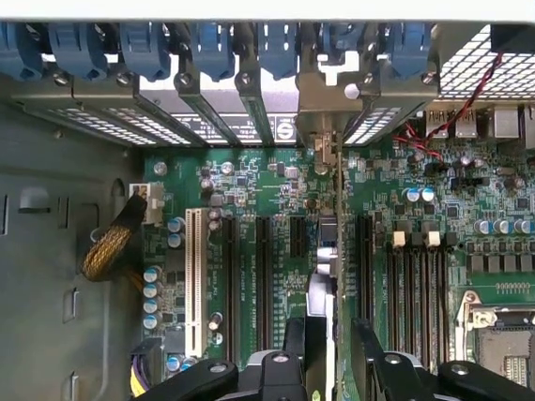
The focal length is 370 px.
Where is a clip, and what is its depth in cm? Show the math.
Pixel: (210, 48)
Edge pixels: (192, 53), (231, 50)
Size in the image = √((231 − 192)² + (53 − 50)²) = 39 px
True size ≈ 1.2 cm
Distance = focal length × true size ÷ size in the image = 370 × 1.2 ÷ 39 = 11.4 cm
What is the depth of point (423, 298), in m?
0.229
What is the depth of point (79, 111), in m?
0.137
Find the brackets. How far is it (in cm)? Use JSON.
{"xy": [102, 126], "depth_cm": 16.7}
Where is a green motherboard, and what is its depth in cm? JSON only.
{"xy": [254, 183], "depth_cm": 23.2}
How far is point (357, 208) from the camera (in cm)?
23.2
